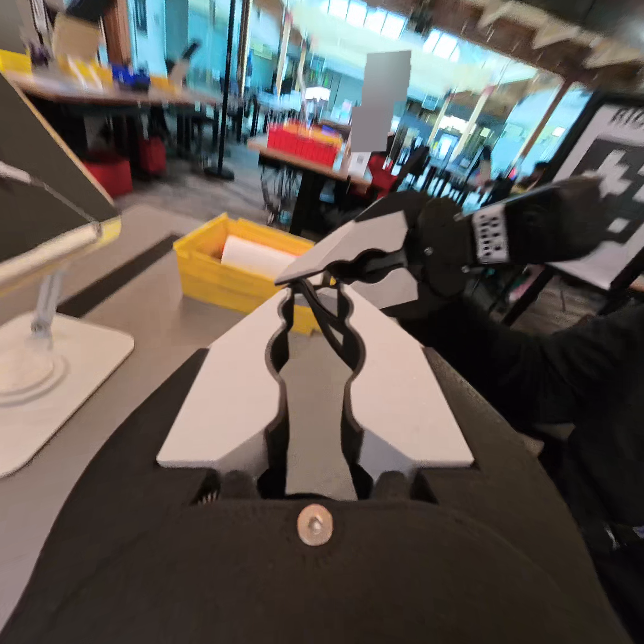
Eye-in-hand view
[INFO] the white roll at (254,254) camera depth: 529 mm
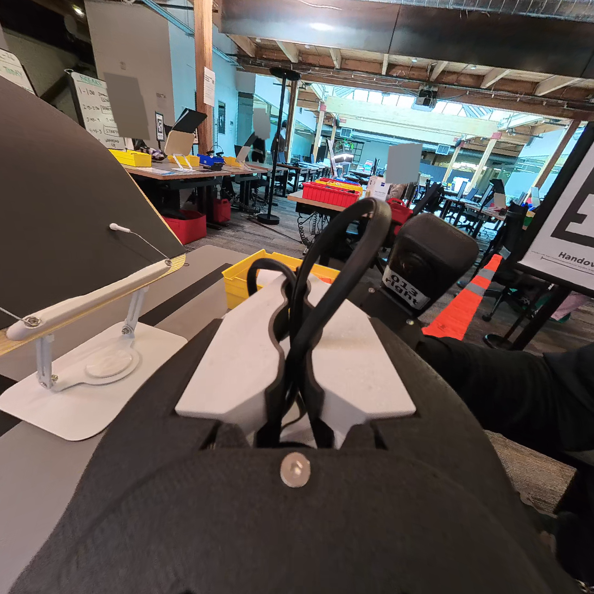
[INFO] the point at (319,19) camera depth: 3302 mm
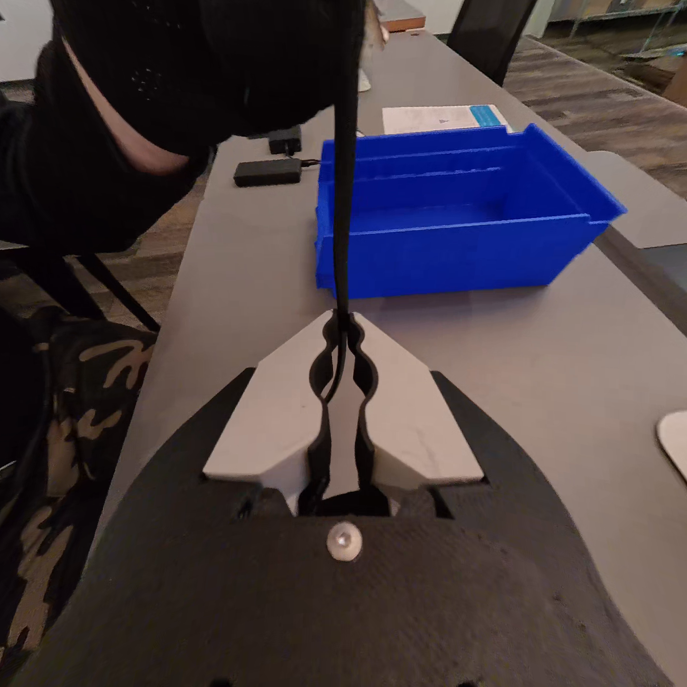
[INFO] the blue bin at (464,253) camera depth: 298 mm
